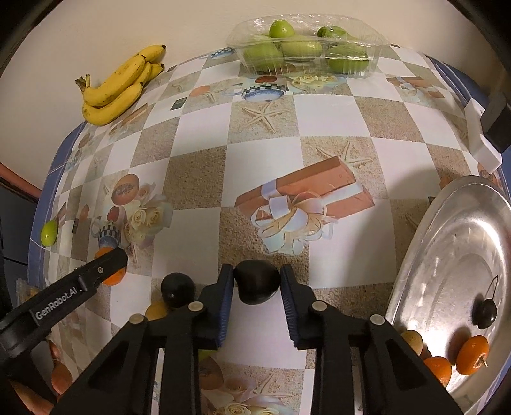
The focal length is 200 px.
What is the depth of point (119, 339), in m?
0.052
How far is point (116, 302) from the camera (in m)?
0.157
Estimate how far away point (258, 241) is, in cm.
14.1
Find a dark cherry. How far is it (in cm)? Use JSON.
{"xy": [258, 278], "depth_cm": 11.2}
